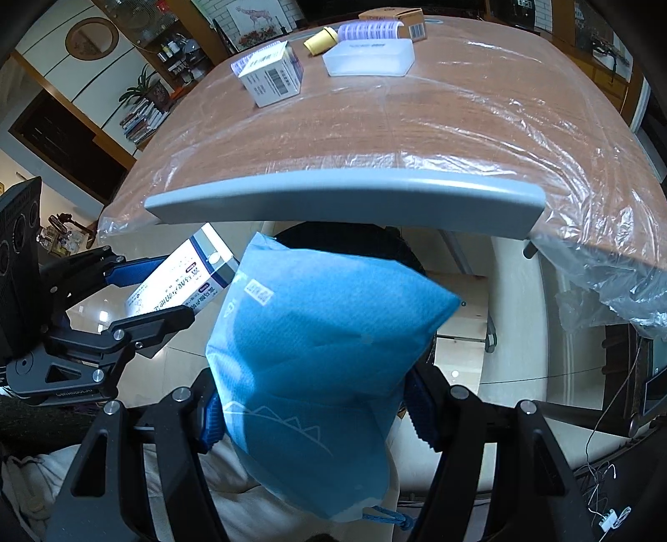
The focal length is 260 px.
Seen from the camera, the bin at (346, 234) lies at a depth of 26.5 cm.
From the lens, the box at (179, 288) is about 14.2 cm away.
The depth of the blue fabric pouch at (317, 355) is 6.9 cm.
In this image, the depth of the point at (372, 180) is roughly 11.1 cm.
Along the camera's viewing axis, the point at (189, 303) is 14.0 cm out.
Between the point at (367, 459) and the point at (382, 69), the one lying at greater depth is the point at (382, 69).
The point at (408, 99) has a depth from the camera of 14.9 cm.
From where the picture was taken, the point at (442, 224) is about 12.1 cm away.
